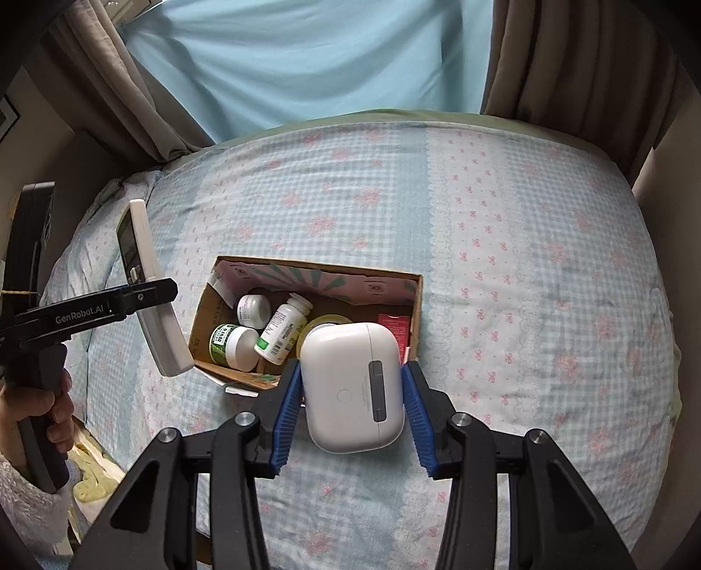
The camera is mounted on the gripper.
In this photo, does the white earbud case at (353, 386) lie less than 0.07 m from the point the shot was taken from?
No.
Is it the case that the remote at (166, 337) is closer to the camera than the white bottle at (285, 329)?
Yes.
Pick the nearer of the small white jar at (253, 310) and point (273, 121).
small white jar at (253, 310)
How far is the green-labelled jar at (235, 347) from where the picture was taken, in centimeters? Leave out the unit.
35.6
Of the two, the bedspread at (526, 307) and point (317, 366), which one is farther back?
bedspread at (526, 307)
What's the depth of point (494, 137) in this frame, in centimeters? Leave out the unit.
47.1
